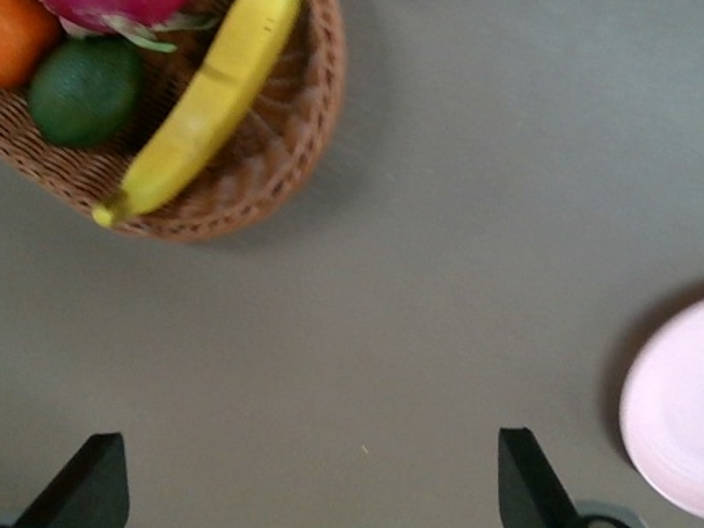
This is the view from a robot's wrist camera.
Query: how should u move the fingers to reach the yellow banana at (247, 46) (side, height, depth)
A rough figure will do. Spell it out.
Result: five centimetres left, fourteen centimetres up, twenty-four centimetres forward
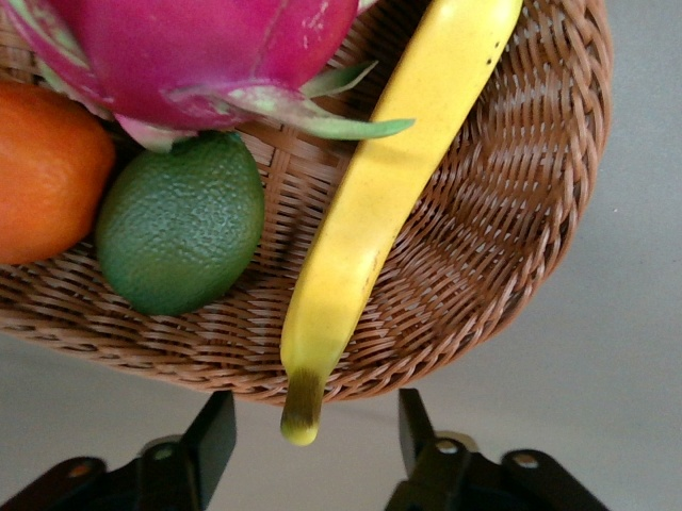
Query: how should u move the fingers to reach the banana at (455, 47) (side, height, depth)
A rough figure will do. Spell it out.
Result: five centimetres right, fourteen centimetres up, zero centimetres back
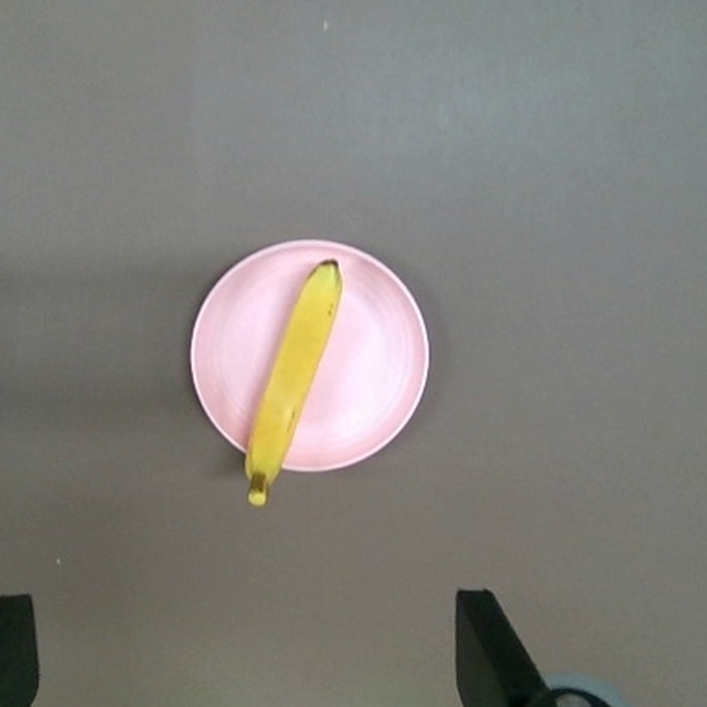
Query: how should u move the fingers to reach the banana at (312, 323) (side, height, depth)
A rough figure will do. Spell it out.
Result: three centimetres right, three centimetres up, forty-two centimetres forward
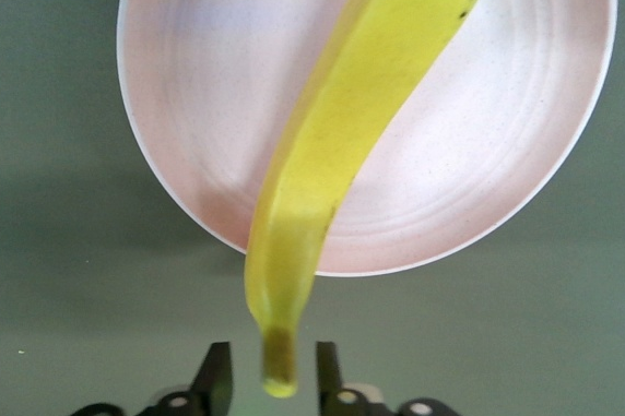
Query: how should u move the fingers to reach the pale pink plate at (224, 30) (side, height, depth)
A rough figure will do. Spell it out.
Result: two centimetres left, fourteen centimetres up, three centimetres forward
